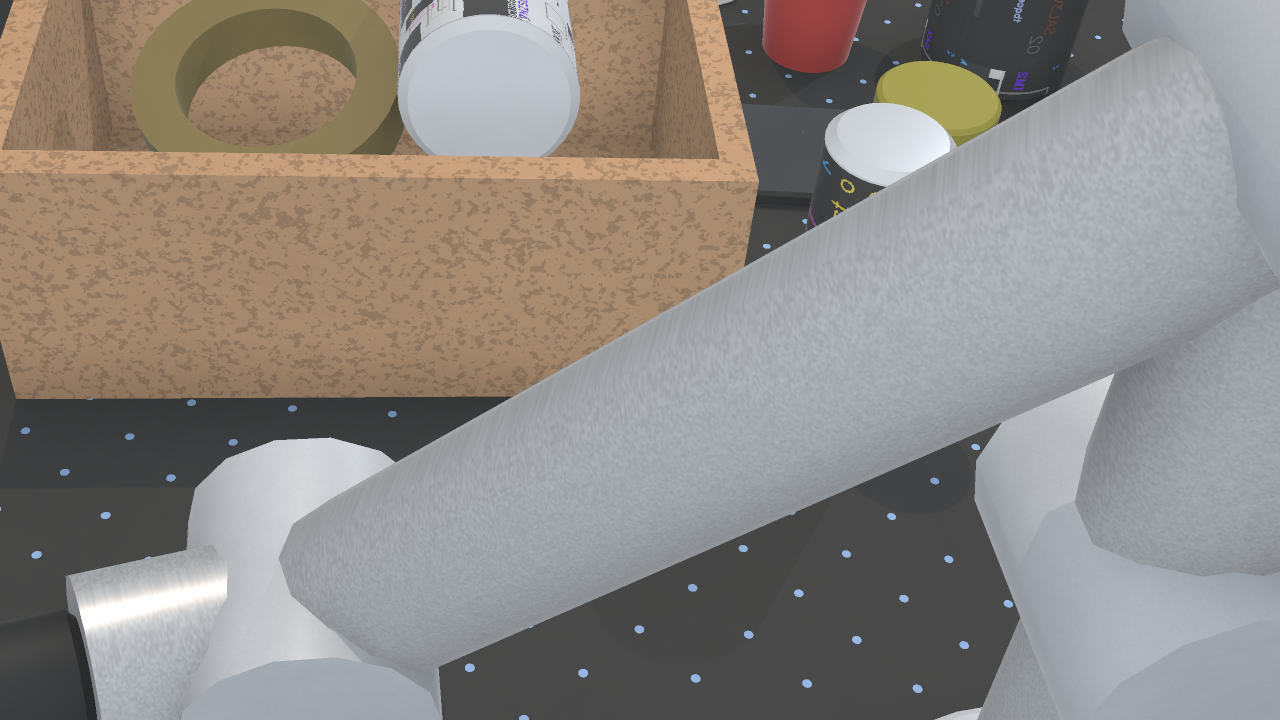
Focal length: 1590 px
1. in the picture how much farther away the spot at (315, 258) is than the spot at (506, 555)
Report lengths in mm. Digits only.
202
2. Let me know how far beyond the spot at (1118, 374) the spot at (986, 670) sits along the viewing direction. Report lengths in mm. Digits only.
227
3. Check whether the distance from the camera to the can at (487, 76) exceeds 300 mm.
yep
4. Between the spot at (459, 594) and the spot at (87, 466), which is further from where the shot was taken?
spot at (87, 466)
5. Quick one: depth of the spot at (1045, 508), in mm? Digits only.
413
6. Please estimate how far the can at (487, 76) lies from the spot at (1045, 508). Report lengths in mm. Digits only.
318
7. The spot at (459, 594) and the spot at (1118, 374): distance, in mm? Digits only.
185
